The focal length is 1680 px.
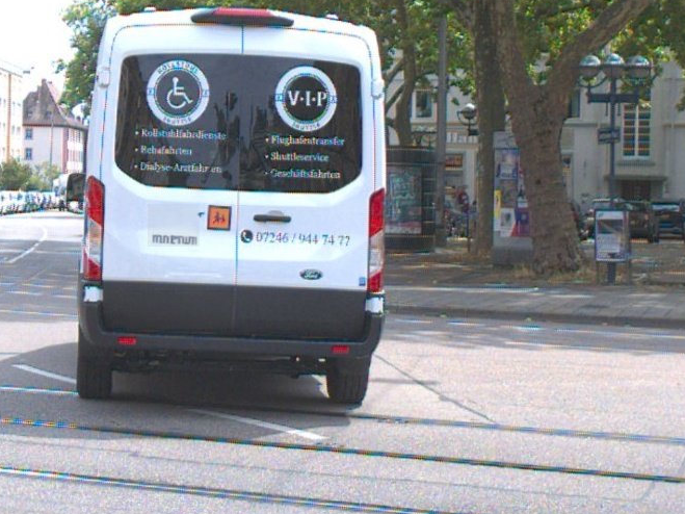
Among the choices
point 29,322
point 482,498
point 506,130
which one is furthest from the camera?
point 506,130

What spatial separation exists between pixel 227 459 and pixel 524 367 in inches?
248

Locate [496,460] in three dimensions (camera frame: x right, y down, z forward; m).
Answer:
(0.84, 1.07, 9.56)

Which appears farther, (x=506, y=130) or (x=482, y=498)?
(x=506, y=130)

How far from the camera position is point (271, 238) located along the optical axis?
33.8ft

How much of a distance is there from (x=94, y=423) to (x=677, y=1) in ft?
101

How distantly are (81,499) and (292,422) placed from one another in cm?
280

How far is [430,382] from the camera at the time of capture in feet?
43.9

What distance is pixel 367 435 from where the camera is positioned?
1022cm

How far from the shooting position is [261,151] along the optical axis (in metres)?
10.2

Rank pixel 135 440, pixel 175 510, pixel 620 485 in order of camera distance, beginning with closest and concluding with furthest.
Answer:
pixel 175 510 < pixel 620 485 < pixel 135 440

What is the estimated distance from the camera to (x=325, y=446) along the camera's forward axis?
973cm

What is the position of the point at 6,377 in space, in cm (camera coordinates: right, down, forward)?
(-257, 89, 1277)

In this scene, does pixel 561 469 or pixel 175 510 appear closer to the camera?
pixel 175 510

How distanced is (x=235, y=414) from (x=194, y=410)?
0.37 metres

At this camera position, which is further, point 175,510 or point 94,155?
point 94,155

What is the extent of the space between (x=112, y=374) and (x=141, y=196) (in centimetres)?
129

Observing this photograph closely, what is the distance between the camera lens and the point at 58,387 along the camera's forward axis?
12.1m

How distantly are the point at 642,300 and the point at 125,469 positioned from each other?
1784 cm

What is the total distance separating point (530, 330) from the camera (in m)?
20.7

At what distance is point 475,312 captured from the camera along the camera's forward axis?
23842 mm

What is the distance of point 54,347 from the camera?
15.3 metres

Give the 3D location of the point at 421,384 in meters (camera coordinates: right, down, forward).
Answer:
(0.60, 0.93, 13.28)
